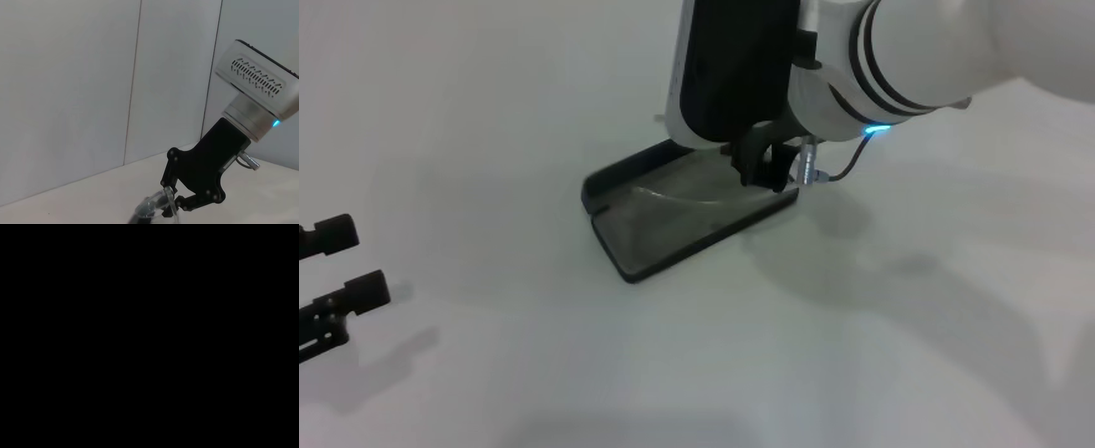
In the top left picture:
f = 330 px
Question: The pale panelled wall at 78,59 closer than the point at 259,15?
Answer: yes

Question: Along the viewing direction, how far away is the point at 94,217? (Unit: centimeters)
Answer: 55.0 cm

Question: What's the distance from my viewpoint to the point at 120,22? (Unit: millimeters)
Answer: 670 mm

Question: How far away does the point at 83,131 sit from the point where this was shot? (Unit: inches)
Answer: 26.0 in

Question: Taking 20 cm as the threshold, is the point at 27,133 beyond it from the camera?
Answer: yes

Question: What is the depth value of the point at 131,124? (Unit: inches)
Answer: 30.6 in

